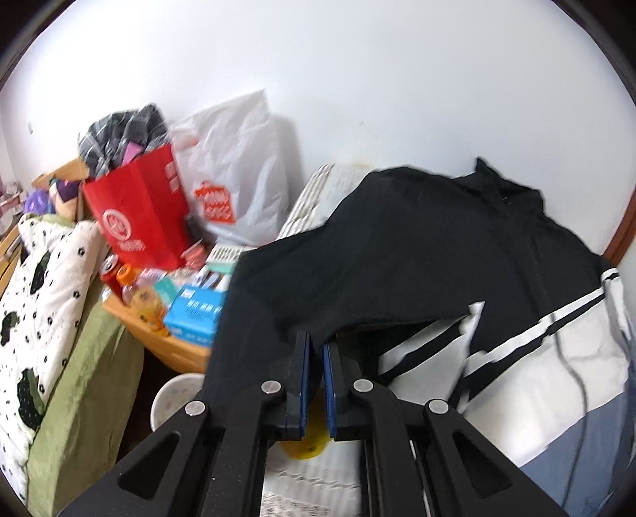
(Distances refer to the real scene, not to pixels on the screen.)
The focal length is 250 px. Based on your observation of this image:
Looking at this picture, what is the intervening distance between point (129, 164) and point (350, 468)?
538mm

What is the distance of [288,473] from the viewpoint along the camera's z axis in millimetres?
141

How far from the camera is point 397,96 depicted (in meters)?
0.348

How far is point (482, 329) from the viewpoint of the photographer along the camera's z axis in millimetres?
215

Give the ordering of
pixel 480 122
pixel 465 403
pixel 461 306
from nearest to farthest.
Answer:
pixel 465 403 → pixel 461 306 → pixel 480 122

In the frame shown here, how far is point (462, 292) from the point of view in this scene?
236 millimetres

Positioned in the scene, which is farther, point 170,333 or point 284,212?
point 284,212

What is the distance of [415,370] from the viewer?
18.3 cm

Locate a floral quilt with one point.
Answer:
[40,294]

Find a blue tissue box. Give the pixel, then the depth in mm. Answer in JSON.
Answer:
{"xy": [198, 313], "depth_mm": 366}

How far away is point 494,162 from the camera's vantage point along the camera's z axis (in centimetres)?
37.1

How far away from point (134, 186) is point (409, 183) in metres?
0.494

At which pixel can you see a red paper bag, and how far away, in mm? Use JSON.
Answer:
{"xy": [139, 222], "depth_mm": 404}

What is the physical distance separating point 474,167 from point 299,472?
571 millimetres

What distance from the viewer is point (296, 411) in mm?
68

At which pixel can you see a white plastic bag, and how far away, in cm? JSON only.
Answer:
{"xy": [235, 186], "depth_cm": 42.8}

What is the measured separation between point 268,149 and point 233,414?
46.8 centimetres

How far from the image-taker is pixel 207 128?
335 mm

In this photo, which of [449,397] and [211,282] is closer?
[449,397]

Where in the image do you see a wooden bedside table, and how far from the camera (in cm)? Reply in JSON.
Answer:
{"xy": [174, 350], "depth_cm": 43.7}

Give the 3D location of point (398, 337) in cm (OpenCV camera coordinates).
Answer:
(7.4, 5.5, 20.4)

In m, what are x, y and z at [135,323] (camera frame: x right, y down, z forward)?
(-0.390, 0.103, 0.422)
